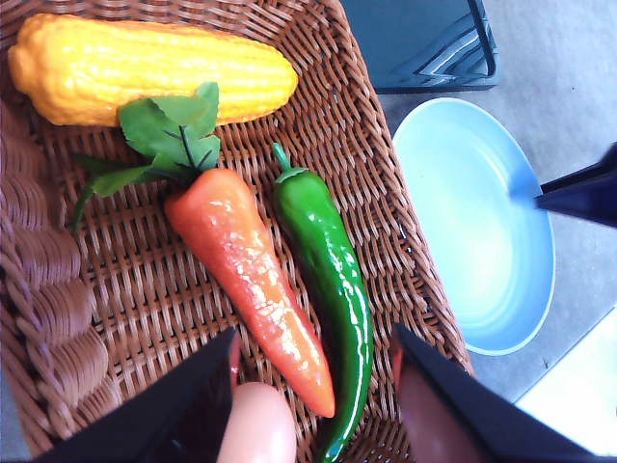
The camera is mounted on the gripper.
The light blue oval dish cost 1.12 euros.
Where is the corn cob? The corn cob is in the woven basket.
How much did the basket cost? Can't tell from the photo.
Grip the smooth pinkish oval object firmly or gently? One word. Gently
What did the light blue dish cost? 1.12 euros
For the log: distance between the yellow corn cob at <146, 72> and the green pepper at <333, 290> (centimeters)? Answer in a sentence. The Euclidean distance from the yellow corn cob at <146, 72> to the green pepper at <333, 290> measures 14.0 cm.
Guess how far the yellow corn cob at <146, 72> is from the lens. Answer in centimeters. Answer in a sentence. Along the camera's viewing axis, the yellow corn cob at <146, 72> is 18.3 cm out.
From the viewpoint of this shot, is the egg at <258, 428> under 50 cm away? yes
